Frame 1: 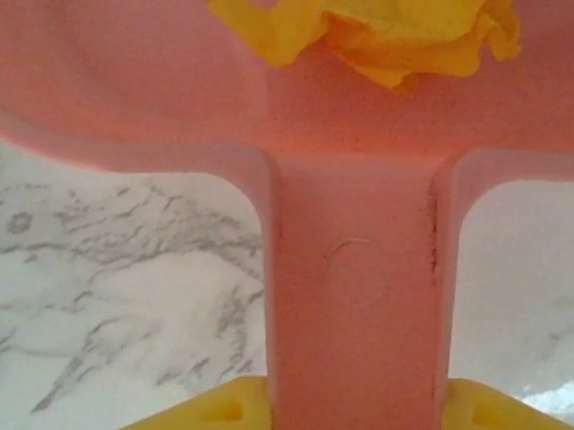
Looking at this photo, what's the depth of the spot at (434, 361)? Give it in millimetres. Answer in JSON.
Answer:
{"answer_mm": 86}
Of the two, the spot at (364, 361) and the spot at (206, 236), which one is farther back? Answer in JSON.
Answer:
{"answer": "spot at (206, 236)"}
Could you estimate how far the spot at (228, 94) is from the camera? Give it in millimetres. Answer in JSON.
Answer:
{"answer_mm": 120}
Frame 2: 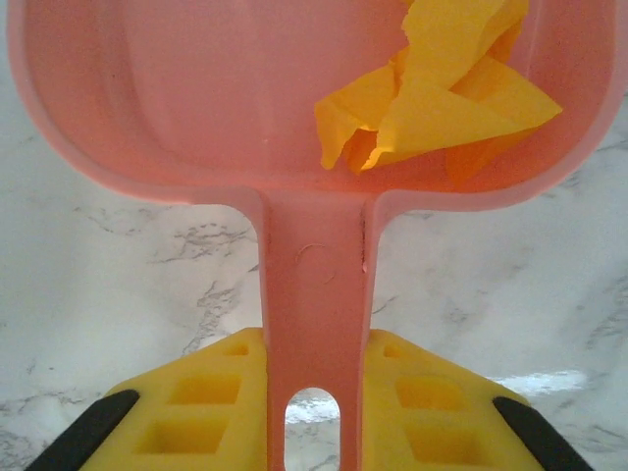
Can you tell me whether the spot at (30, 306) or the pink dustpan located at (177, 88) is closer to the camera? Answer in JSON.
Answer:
{"answer": "pink dustpan located at (177, 88)"}
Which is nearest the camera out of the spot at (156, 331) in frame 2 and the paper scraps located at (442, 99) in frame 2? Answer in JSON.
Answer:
{"answer": "paper scraps located at (442, 99) in frame 2"}
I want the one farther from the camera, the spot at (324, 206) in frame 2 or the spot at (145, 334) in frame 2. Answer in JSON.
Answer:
{"answer": "spot at (145, 334) in frame 2"}
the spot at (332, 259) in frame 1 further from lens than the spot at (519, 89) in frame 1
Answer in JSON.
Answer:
{"answer": false}
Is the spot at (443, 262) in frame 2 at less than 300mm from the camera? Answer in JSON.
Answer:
{"answer": true}
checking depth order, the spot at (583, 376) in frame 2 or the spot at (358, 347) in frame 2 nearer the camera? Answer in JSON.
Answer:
{"answer": "spot at (358, 347) in frame 2"}
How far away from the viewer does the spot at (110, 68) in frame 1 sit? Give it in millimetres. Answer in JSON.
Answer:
{"answer_mm": 121}
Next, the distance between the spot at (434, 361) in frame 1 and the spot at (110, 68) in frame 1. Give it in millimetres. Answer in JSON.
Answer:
{"answer_mm": 79}
